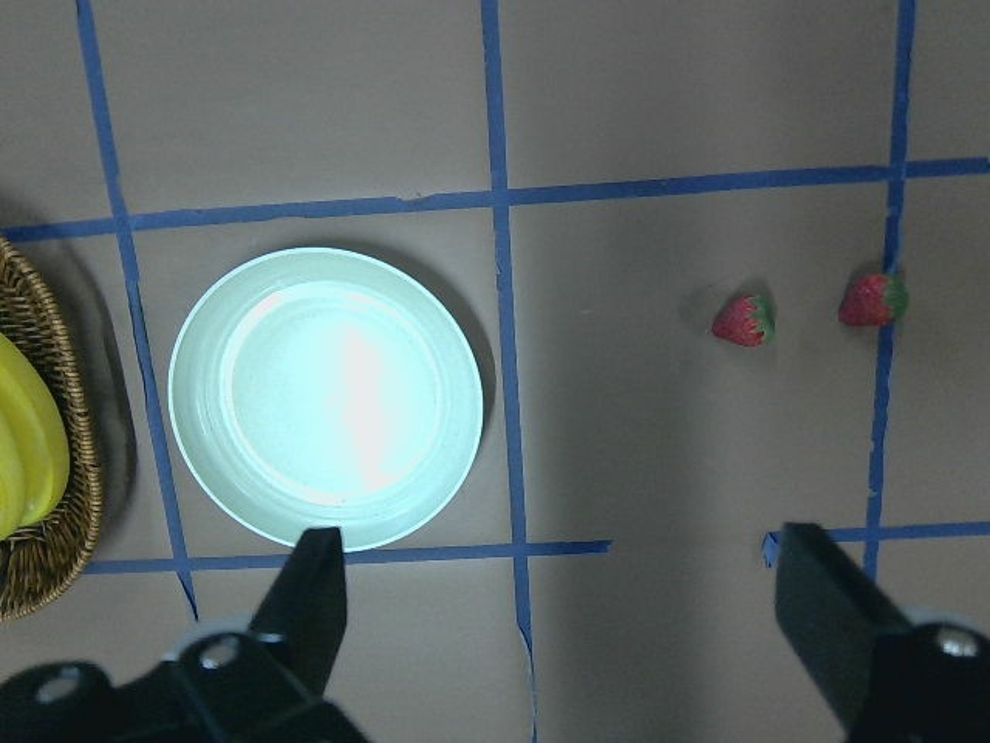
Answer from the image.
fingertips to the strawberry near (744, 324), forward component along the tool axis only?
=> Approximately 27.8 centimeters
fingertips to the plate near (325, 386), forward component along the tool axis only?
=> Approximately 30.2 centimeters
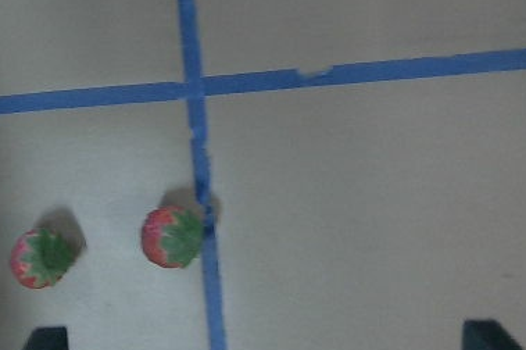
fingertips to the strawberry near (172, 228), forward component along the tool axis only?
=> Approximately 15.5 centimeters
